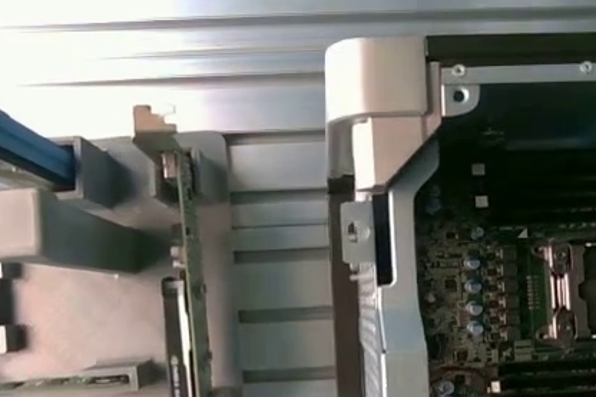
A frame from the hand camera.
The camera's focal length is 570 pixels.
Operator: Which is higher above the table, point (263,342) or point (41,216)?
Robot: Point (41,216).
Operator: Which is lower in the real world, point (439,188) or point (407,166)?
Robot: Point (439,188).
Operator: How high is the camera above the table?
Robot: 376mm.
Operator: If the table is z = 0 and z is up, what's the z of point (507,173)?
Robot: 19mm.
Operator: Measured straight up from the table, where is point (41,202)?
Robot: 143mm.
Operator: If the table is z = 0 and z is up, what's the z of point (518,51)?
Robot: 166mm.
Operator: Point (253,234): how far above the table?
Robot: 0mm.
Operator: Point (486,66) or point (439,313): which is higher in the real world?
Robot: Point (486,66).
